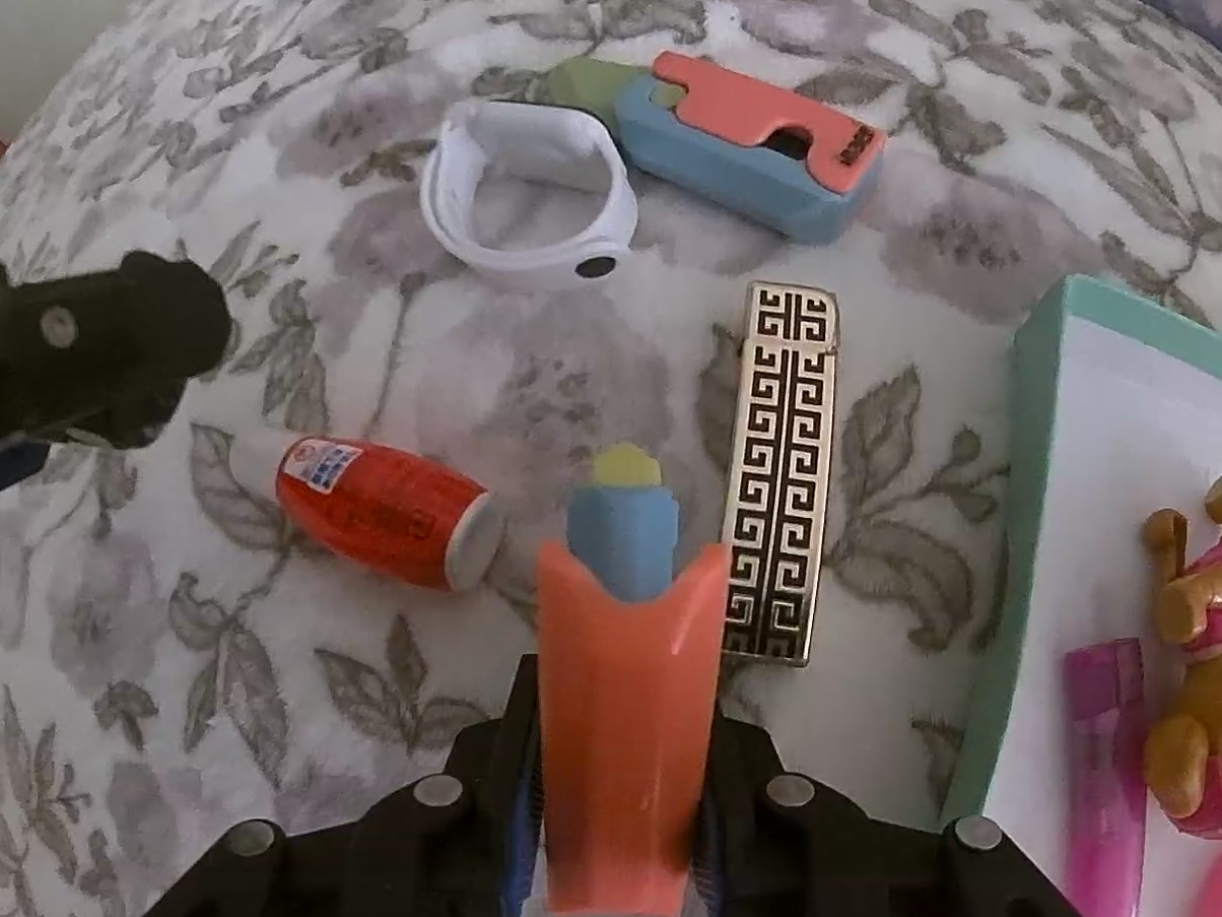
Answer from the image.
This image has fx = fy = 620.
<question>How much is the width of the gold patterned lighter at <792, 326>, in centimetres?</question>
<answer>2</answer>
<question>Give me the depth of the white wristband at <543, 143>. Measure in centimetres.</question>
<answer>14</answer>
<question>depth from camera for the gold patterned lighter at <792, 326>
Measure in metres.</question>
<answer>0.12</answer>
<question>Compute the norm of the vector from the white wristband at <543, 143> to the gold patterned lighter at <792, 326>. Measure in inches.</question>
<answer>3</answer>
